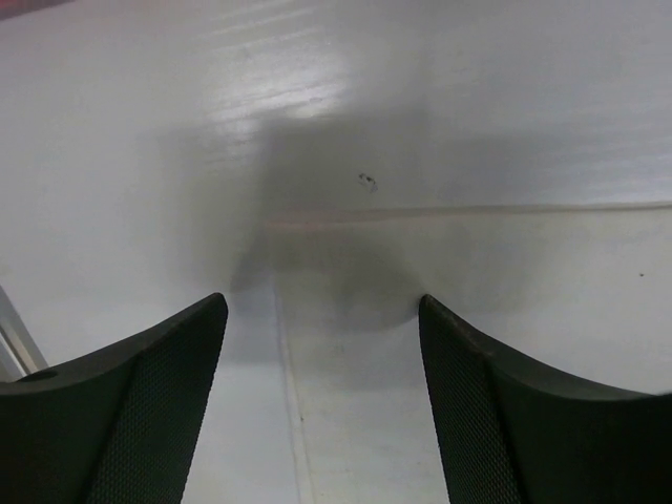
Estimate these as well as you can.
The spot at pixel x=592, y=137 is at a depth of 12 cm.
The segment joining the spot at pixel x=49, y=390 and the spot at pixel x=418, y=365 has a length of 13 cm.
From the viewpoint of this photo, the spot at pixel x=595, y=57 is 11 cm away.
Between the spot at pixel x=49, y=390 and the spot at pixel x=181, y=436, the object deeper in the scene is the spot at pixel x=181, y=436.
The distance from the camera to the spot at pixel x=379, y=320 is 16 cm.
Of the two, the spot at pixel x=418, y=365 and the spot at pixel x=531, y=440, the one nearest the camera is the spot at pixel x=531, y=440.
